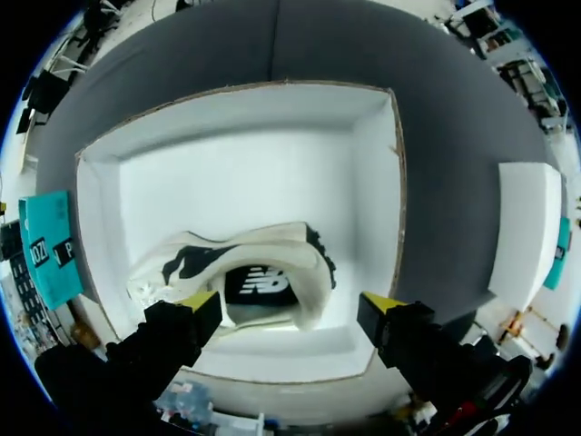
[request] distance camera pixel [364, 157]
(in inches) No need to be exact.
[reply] 7 in.
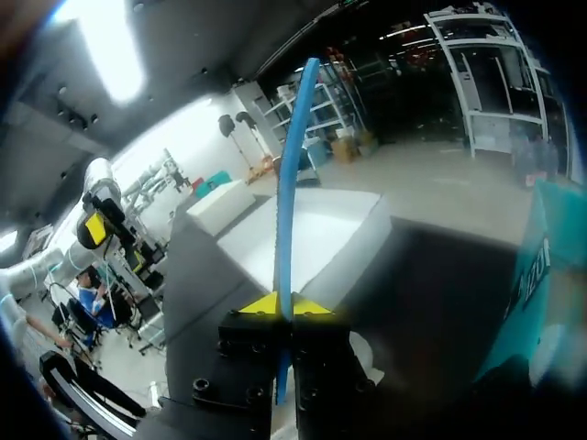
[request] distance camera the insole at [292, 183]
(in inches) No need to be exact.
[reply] 4 in.
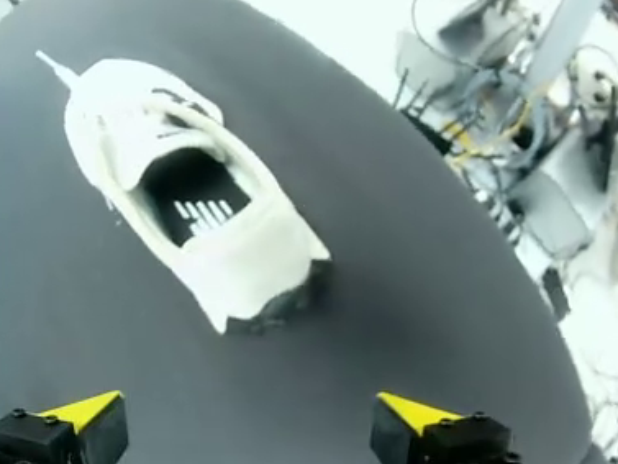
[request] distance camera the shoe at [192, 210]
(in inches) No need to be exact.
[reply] 9 in.
